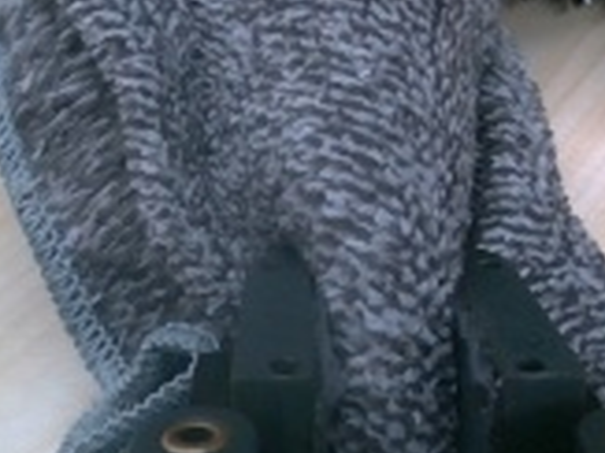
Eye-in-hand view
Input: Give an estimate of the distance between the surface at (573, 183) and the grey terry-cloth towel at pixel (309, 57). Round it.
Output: 9 cm
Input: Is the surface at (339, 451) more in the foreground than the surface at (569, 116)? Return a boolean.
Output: true
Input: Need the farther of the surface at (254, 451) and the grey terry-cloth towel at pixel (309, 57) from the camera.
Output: the grey terry-cloth towel at pixel (309, 57)
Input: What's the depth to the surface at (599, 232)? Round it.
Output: 15 cm
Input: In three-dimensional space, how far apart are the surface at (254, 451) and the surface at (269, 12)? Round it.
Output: 5 cm
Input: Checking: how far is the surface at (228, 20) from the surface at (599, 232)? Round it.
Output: 9 cm
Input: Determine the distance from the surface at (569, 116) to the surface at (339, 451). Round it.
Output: 11 cm
